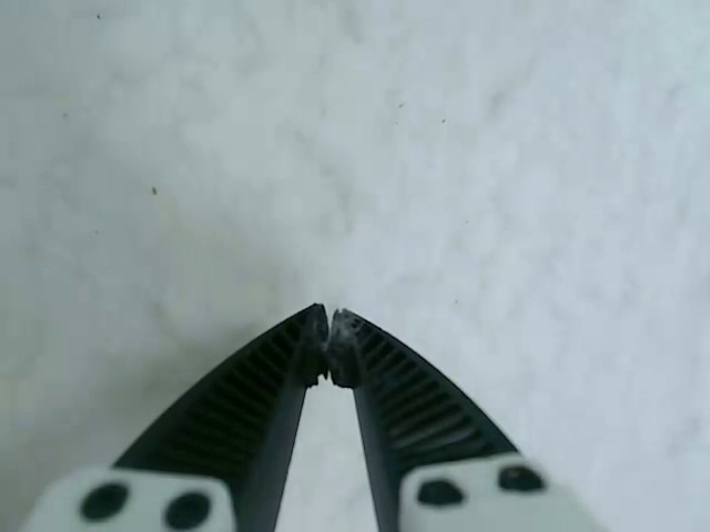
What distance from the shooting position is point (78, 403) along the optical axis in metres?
0.145

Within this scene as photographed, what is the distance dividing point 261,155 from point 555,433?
0.137m

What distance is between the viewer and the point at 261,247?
16.0cm

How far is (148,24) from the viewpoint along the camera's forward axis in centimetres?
15.9

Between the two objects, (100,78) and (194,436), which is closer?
(194,436)

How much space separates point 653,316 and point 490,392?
0.068 m

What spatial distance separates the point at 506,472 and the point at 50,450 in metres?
0.128

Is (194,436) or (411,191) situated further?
(411,191)

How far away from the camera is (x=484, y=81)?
18.3cm

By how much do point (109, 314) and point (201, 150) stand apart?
0.057 metres

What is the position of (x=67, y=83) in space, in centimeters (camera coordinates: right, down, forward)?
(-9.0, -5.5, 15.1)

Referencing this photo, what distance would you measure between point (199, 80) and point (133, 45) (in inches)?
0.86

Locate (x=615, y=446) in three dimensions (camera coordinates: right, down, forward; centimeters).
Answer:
(8.9, 6.4, 17.9)

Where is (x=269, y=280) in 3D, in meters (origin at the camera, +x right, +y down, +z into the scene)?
(-0.031, 0.005, 0.159)

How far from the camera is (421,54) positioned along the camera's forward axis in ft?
0.585

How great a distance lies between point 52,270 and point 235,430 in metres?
0.087

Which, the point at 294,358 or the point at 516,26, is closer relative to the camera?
the point at 294,358

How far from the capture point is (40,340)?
144 mm

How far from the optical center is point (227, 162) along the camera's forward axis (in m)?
0.160

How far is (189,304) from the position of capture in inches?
6.04

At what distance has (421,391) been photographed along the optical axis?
0.106 meters
